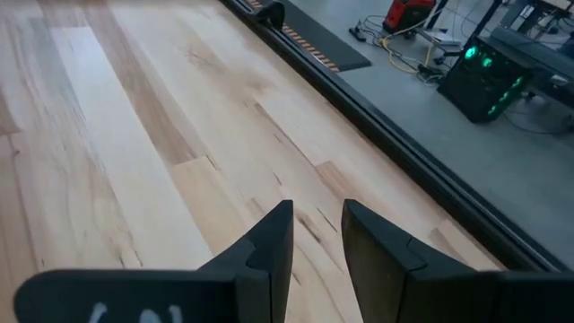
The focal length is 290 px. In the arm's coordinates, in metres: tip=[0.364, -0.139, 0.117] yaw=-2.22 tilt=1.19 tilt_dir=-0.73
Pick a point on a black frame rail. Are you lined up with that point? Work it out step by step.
Black frame rail: pixel (507, 241)
Where the gripper would land, going straight down: below the picture
Error right in the picture ≈ 0.224 m
Error up in the picture ≈ 0.086 m
Picture right, in the arm's axes = (cos(yaw), sin(yaw)) = (cos(-2.22), sin(-2.22)) = (-0.605, -0.797)
Picture up, in the arm's axes = (-sin(yaw), cos(yaw)) = (0.797, -0.605)
Move = error right · picture right + error up · picture up = 0.224 · (-0.605, -0.797) + 0.086 · (0.797, -0.605) = (-0.067, -0.231) m
Target = tip + move = (0.364, -0.139) + (-0.067, -0.231) = (0.297, -0.370) m
Distance to move = √((-0.067)² + (-0.231)²) = 0.241 m
Lined up (within 0.02 m)? 0.241 ≥ 0.02, so no
